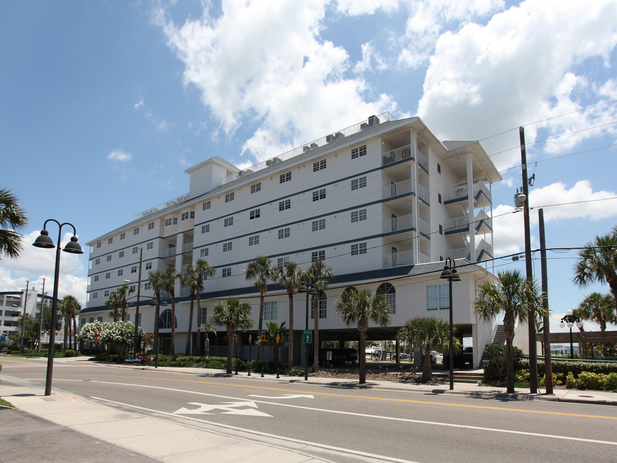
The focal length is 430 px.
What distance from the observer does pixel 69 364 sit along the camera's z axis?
4310 centimetres

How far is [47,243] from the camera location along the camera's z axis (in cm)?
1512

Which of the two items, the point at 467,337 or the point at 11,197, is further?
the point at 467,337

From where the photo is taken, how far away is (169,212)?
2237 inches

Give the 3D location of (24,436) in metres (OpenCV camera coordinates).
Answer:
(-6.15, 4.43, 9.35)

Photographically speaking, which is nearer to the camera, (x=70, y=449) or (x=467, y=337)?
(x=70, y=449)

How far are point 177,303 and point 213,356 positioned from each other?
12.4 metres

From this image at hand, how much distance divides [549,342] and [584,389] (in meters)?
3.33

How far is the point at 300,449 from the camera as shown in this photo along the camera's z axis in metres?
8.62

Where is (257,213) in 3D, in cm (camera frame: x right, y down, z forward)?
(-544, -191, 4574)

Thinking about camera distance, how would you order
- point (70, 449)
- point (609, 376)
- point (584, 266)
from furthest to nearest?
1. point (584, 266)
2. point (609, 376)
3. point (70, 449)

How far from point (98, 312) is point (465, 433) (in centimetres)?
6874

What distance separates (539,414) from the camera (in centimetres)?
1255

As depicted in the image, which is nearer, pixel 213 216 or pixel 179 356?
pixel 179 356

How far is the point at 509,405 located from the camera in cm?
1526

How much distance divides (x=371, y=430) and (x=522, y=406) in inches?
301

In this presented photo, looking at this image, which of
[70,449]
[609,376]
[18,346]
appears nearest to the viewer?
[70,449]

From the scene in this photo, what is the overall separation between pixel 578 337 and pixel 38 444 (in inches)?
1460

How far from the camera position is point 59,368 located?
3582 cm

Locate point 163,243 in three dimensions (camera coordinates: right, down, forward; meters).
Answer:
(-19.87, 1.61, 58.75)

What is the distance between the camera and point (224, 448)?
849cm

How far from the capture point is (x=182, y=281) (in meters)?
46.9

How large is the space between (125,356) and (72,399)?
37.3 metres
